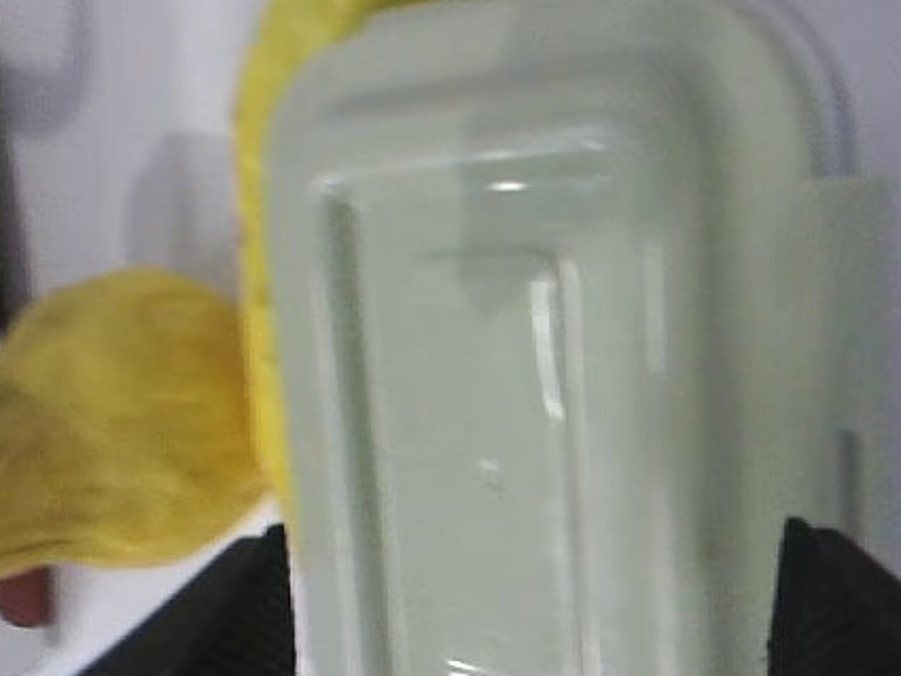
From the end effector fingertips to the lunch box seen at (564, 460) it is 2 in.
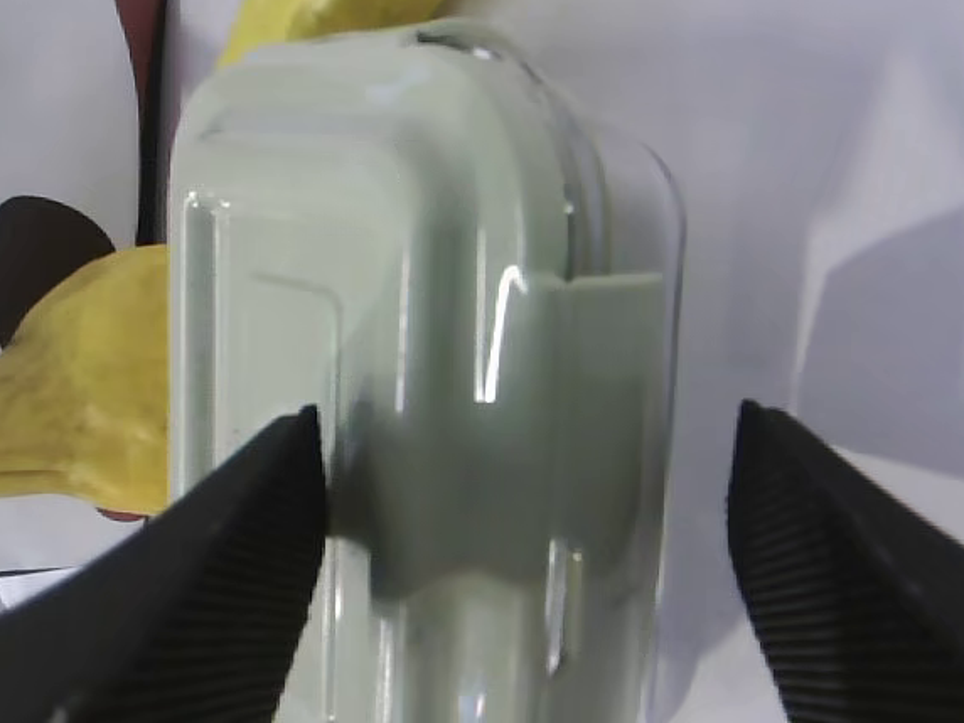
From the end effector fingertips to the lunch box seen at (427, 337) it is 1 in.
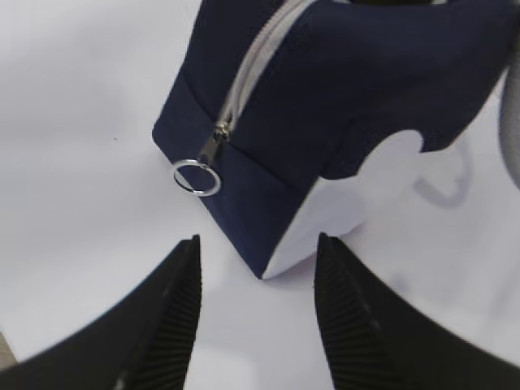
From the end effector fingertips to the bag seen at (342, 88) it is 3 in.
